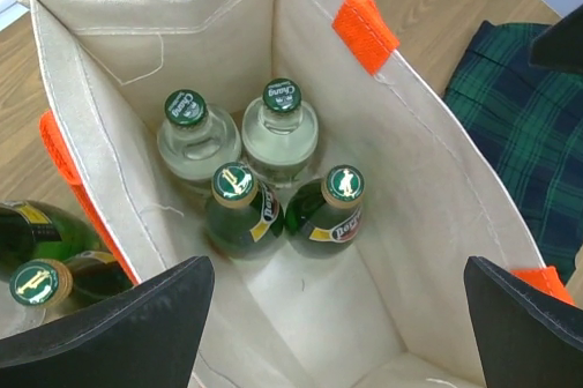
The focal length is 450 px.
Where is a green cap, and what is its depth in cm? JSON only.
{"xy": [282, 94], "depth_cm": 32.0}
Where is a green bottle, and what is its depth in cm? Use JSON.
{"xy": [321, 225], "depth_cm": 34.7}
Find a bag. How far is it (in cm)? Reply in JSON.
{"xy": [338, 367], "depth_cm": 44.7}
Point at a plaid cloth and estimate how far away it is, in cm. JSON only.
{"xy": [542, 125], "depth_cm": 51.6}
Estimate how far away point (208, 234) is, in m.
0.410
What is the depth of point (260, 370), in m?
0.271
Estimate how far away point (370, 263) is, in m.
0.465
